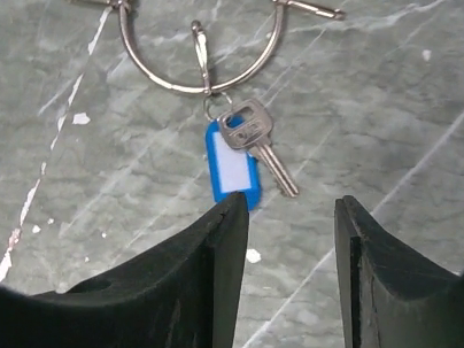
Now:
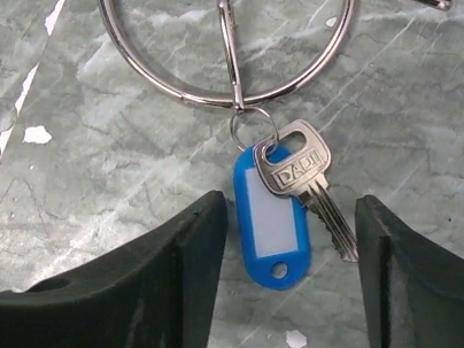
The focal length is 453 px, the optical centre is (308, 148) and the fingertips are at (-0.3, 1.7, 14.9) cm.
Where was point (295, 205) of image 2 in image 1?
[248, 157]
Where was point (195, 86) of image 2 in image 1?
[182, 82]
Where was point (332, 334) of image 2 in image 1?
[278, 251]
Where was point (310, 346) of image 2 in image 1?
[263, 260]
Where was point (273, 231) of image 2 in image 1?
[233, 175]
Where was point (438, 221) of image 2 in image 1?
[350, 166]
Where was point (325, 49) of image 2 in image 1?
[263, 52]
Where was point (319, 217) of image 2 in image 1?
[266, 166]
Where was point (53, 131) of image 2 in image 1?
[91, 116]
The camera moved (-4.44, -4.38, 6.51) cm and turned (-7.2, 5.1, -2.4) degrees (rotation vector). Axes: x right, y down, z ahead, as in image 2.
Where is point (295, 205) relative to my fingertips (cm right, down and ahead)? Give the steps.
Same point in image 1: (248, 157)
Lens distortion: small
Without the rotation = (248, 157) rotated by (7.2, -5.1, 2.4) degrees = (207, 96)
Disparity in y = 96 − 205 = -109 px
Pixels from centre = 96 − 148 = -52 px
Depth = (focal length × move down − pixels from centre × move ahead) / disparity = (453 × (-4.38) − (-52) × 6.51) / (-109) = (-1984.14 − (-338.52)) / (-109) = -1645.62 / (-109) = 15.1 cm
Right of the camera = (x − centre x) × depth / focal length = (295 − 308) × 15.1 / 453 = -0.4 cm
Down from the camera = (y − centre y) × depth / focal length = (205 − 148) × 15.1 / 453 = 1.9 cm
From the fingertips = (right, down, depth) − fingertips = (-0.4, 1.9, 15.1) − (-0.3, 1.7, 14.9) = (-0.1, 0.2, 0.2) cm
Between the fingers? yes
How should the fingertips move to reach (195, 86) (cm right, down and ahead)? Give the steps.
Same point in image 1: (182, 82)
Lens distortion: small
Without the rotation = (182, 82) rotated by (7.2, -5.1, 2.4) degrees = (137, 13)
Disparity in y = 13 − 86 = -73 px
Pixels from centre = 13 − 148 = -135 px
Depth = (focal length × move down − pixels from centre × move ahead) / disparity = (453 × (-4.38) − (-135) × 6.51) / (-73) = (-1984.14 − (-878.85)) / (-73) = -1105.29 / (-73) = 15.1 cm
Right of the camera = (x − centre x) × depth / focal length = (195 − 308) × 15.1 / 453 = -3.8 cm
Down from the camera = (y − centre y) × depth / focal length = (86 − 148) × 15.1 / 453 = -2.1 cm
From the fingertips = (right, down, depth) − fingertips = (-3.8, -2.1, 15.1) − (-0.3, 1.7, 14.9) = (-3.5, -3.8, 0.2) cm
Between the fingers? no
